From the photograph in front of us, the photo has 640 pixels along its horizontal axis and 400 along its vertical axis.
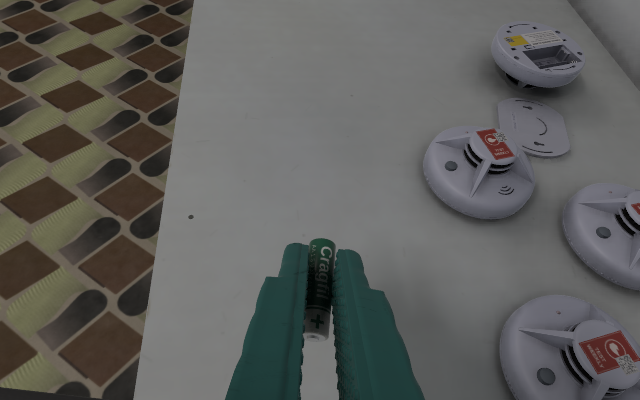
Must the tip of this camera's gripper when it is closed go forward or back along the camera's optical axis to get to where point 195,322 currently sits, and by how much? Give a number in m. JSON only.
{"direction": "forward", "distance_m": 0.081}

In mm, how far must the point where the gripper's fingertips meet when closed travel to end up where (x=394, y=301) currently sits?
126

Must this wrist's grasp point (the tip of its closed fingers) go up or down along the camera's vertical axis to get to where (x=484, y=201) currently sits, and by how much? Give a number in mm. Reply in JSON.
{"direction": "up", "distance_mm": 33}

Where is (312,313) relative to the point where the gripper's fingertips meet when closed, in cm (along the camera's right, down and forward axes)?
(-0.4, 1.7, -1.7)

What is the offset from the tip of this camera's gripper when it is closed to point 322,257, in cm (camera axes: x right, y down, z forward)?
(0.1, -0.6, 0.0)

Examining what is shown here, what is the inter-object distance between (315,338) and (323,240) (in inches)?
1.91

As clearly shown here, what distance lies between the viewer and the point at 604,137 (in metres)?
0.443

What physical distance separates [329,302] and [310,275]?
0.62 inches

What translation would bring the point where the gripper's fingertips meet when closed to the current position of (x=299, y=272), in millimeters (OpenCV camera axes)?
(-8, -5, -39)

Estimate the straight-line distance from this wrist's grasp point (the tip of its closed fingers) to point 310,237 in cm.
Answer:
13.0

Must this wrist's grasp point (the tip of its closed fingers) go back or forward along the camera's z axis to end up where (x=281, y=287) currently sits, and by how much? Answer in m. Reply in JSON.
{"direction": "back", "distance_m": 0.057}

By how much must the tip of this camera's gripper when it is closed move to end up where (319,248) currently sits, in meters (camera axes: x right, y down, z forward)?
(0.000, -0.010, 0.003)

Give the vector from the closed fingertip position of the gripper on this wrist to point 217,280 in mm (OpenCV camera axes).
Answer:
(-75, 25, 100)

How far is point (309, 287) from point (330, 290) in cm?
1.0

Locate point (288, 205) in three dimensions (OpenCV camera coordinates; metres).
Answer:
(-0.027, 0.005, 0.351)

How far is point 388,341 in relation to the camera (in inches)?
4.83

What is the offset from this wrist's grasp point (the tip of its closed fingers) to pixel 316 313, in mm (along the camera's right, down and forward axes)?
(-2, 17, -17)

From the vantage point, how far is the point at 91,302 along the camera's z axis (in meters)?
1.031

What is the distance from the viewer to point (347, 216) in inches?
13.79

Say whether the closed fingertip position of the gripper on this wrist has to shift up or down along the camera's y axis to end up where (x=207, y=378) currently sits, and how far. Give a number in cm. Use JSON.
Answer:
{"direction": "down", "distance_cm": 8.0}
